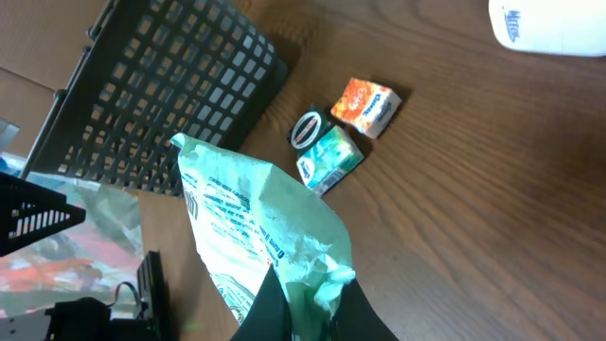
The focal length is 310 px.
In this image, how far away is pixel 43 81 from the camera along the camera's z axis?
70.5 cm

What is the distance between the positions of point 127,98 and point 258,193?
1.412 ft

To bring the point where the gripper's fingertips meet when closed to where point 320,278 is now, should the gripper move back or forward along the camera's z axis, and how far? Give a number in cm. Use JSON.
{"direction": "back", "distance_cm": 1.9}

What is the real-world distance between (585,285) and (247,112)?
1.590 feet

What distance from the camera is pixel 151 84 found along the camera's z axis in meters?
0.444

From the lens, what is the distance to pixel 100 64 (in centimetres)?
39.3

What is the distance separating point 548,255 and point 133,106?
0.504m

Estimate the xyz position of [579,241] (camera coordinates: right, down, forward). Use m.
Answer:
(0.185, 0.047, 0.201)

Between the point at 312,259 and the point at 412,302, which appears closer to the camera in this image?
the point at 312,259

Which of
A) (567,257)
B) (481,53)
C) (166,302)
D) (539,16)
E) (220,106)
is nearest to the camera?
(567,257)

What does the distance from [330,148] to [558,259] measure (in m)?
0.226

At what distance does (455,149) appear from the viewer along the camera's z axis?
283 mm

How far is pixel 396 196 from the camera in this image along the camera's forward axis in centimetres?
31.0

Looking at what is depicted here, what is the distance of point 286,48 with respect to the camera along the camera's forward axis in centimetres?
60.0

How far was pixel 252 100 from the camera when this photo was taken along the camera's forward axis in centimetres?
54.2

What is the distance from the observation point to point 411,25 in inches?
15.09

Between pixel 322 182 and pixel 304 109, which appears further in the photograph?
pixel 304 109

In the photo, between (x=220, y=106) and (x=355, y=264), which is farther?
(x=220, y=106)

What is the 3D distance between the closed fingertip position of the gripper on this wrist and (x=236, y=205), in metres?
0.032

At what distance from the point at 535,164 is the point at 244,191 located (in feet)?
0.786

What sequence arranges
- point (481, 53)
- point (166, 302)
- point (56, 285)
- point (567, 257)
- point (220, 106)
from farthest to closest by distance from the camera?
point (56, 285)
point (166, 302)
point (220, 106)
point (481, 53)
point (567, 257)

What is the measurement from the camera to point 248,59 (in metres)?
0.497

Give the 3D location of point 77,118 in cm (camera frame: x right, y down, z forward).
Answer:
(-30.3, -6.8, 41.4)

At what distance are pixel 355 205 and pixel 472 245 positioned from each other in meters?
0.126

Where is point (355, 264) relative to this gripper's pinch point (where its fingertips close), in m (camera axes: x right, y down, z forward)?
(0.057, 0.063, 0.220)

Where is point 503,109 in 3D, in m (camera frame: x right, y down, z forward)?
(0.177, -0.052, 0.266)

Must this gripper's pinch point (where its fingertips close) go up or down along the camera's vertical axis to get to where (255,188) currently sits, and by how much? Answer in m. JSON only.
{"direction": "up", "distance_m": 0.029}
